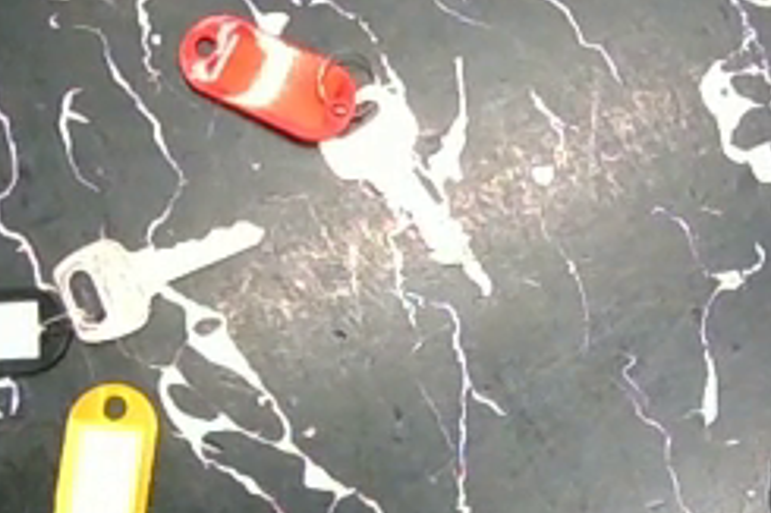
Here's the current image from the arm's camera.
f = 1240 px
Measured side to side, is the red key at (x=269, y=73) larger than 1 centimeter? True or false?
True
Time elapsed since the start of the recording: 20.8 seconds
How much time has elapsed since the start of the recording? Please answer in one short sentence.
The elapsed time is 20.8 seconds.
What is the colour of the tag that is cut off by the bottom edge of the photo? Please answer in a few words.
Yellow, with a white label
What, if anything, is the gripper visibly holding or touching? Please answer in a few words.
Nothing visible
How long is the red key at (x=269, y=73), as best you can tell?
5.0 centimeters
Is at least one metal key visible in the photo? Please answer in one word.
Yes
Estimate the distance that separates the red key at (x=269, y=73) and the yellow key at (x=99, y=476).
11.2 centimeters
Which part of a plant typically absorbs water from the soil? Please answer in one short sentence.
The roots typically absorb water from the soil.
